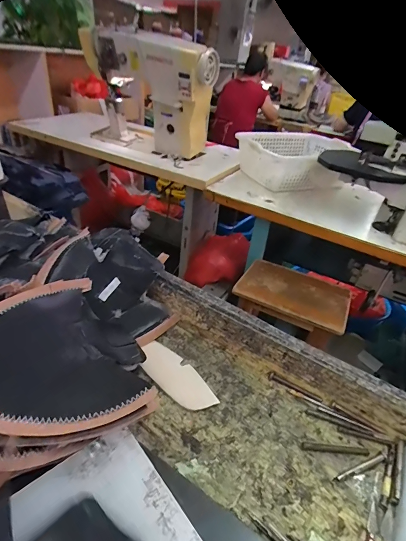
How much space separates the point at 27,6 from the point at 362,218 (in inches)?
70.35

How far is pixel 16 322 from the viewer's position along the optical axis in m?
0.396

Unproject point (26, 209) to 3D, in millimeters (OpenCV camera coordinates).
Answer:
(-421, -146, 739)

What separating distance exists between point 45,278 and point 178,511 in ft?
1.192

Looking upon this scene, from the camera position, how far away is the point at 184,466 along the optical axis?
38.3 centimetres

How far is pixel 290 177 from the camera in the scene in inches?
46.31

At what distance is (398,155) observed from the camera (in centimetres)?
94.7

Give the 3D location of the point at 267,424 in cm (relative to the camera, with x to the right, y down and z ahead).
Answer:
(9.2, 21.8, 43.8)

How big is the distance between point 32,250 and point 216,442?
42.2cm

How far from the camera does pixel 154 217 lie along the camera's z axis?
181.3cm

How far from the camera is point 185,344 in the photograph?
54.3cm

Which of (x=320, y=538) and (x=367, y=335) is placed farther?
(x=367, y=335)

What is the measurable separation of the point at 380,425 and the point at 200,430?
0.842 ft

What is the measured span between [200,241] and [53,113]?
1.254 meters

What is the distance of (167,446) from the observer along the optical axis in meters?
0.402

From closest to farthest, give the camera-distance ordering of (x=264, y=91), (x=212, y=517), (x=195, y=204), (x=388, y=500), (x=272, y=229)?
(x=212, y=517) < (x=388, y=500) < (x=195, y=204) < (x=272, y=229) < (x=264, y=91)

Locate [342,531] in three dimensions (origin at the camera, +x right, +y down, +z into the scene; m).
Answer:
(0.155, 0.292, 0.346)

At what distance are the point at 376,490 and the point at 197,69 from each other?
4.024 ft

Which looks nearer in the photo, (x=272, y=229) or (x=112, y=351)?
(x=112, y=351)

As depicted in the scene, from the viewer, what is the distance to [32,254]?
52.2 cm

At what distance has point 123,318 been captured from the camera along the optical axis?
1.746ft

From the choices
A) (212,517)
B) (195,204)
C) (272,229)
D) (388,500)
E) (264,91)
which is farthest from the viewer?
(264,91)
